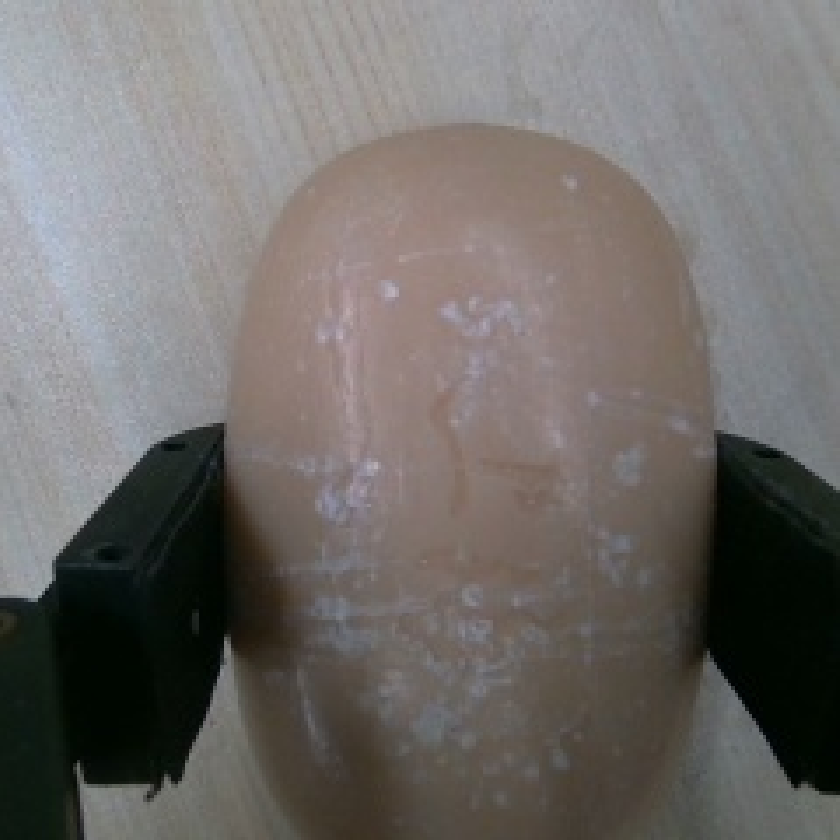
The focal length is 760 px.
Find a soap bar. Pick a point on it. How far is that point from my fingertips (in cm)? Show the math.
Where the fingertips would meet: at (444, 463), depth ≈ 11.2 cm
Soap bar: at (470, 432), depth ≈ 6.7 cm
Ahead = object depth - fingertip depth = 6.7 - 11.2 = -4.5 cm
Right of the fingertips ≈ -0.1 cm
Down from the fingertips ≈ -0.5 cm
Straight-line distance = sqrt(ahead^2 + right^2 + down^2) = sqrt((-4.5)^2 + (-0.1)^2 + (-0.5)^2) = 4.5 cm
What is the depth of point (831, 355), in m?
0.106
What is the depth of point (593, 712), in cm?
6.9
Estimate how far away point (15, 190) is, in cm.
10.6
